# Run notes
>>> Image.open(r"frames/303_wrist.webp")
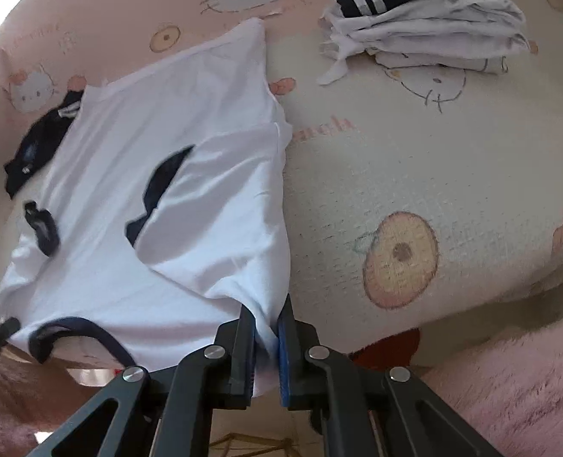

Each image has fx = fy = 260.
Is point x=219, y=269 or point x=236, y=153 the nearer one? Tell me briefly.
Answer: Point x=219, y=269, it seems.
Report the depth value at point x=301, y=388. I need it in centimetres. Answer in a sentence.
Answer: It's 6.9 centimetres away.
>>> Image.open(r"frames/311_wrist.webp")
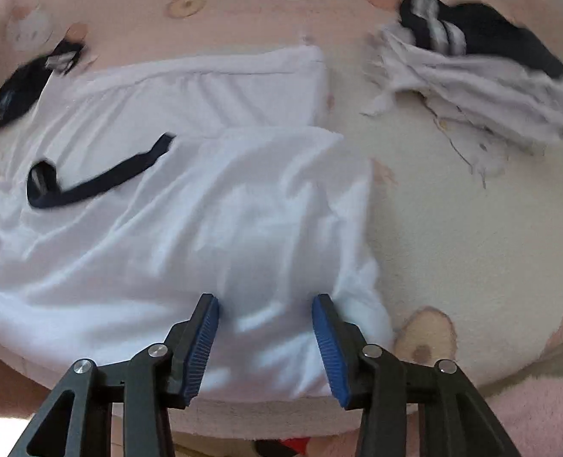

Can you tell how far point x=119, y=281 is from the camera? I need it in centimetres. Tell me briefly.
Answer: Maybe 12.5 centimetres.
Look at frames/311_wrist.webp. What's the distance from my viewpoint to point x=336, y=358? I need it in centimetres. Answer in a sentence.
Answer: It's about 7.8 centimetres away.
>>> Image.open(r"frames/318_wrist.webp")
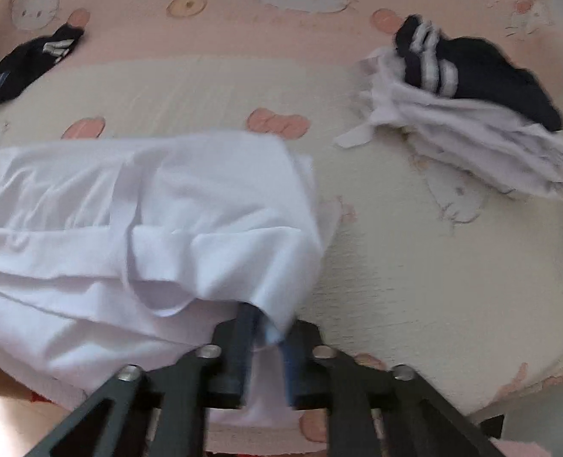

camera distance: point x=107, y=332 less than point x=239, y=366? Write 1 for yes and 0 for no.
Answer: 0
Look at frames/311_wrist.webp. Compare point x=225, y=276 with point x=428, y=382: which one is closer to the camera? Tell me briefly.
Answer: Point x=428, y=382, it seems.
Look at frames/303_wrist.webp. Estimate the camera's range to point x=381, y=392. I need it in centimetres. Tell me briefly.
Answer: 6.3 centimetres or so.
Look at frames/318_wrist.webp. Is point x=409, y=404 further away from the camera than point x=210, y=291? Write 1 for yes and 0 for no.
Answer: 0
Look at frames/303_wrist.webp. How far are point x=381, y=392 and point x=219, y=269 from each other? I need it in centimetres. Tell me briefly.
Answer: Looks like 11.2 centimetres.
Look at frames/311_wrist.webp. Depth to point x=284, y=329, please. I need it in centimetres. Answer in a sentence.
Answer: The camera is 11.9 centimetres from point x=284, y=329.
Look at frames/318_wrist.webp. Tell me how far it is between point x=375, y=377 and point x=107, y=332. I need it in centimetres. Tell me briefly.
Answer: Around 13.4 centimetres.
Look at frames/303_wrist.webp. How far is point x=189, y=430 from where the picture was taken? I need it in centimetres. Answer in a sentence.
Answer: I'd estimate 4.6 centimetres.
